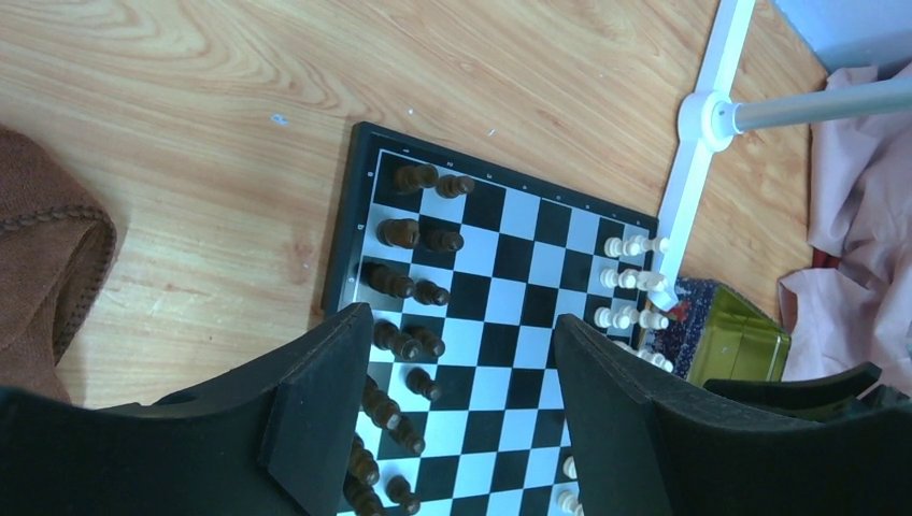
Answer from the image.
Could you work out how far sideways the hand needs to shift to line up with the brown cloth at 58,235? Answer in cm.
16.8 centimeters to the left to line up with the brown cloth at 58,235.
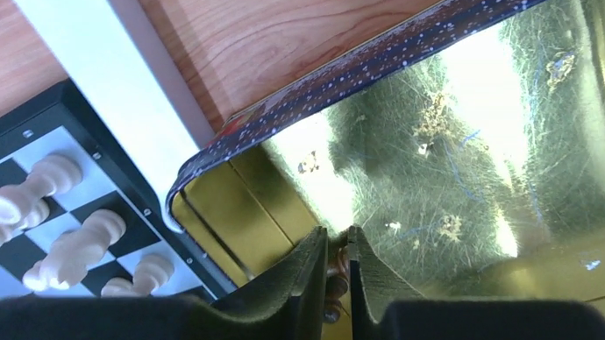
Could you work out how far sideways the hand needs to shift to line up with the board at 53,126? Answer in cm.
11.4 centimeters to the left to line up with the board at 53,126.
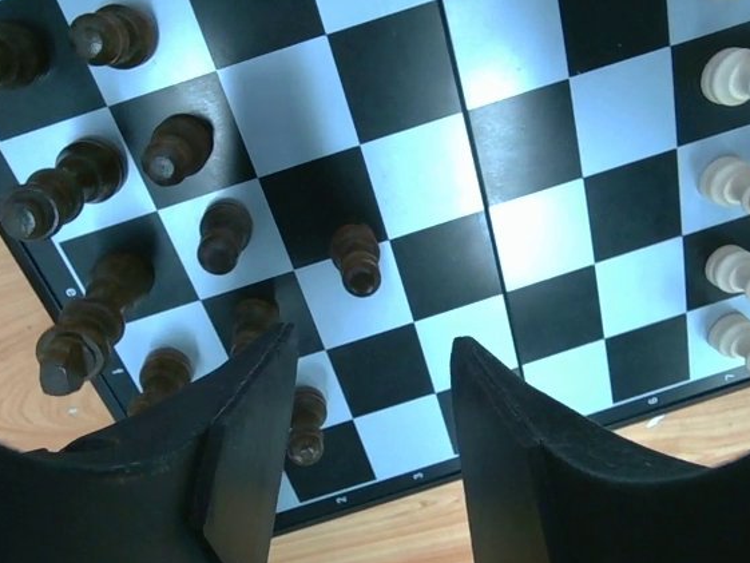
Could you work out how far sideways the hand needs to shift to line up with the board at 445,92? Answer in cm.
2.0 centimeters to the right to line up with the board at 445,92.
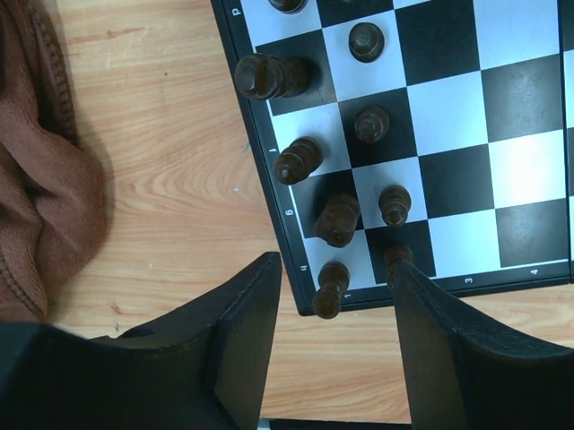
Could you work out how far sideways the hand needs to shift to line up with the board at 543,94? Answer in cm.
8.7 centimeters to the right to line up with the board at 543,94.
